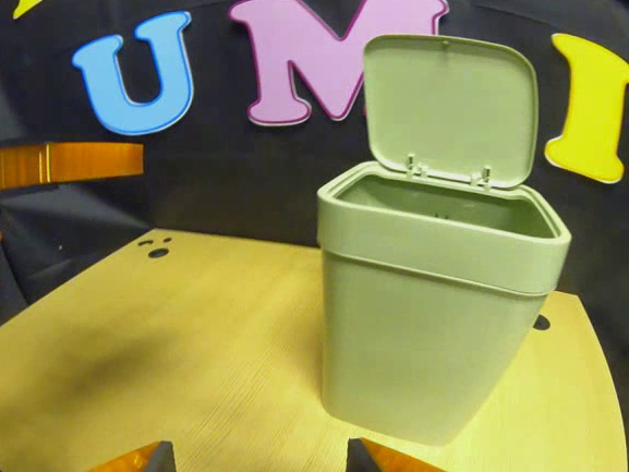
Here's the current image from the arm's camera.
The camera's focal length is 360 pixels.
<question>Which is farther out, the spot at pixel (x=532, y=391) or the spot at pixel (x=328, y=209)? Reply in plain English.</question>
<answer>The spot at pixel (x=532, y=391), it's more distant.</answer>
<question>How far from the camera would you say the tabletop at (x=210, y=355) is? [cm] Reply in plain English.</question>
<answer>Somewhere near 45.6 cm.</answer>
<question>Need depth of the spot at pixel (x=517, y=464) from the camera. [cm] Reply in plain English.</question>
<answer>Close to 25.2 cm.</answer>
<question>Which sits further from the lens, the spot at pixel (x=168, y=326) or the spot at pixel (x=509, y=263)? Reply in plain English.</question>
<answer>The spot at pixel (x=168, y=326) lies farther out.</answer>
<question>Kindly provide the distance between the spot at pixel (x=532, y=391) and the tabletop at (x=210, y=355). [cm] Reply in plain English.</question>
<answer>46.6 cm or so.</answer>
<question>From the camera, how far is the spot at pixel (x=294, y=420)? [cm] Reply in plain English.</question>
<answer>About 34.5 cm from the camera.</answer>
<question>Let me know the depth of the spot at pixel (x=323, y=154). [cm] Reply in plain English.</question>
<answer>62.6 cm from the camera.</answer>
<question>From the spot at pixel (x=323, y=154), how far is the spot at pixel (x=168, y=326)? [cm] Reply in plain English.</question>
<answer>Best guess: 44.0 cm.</answer>
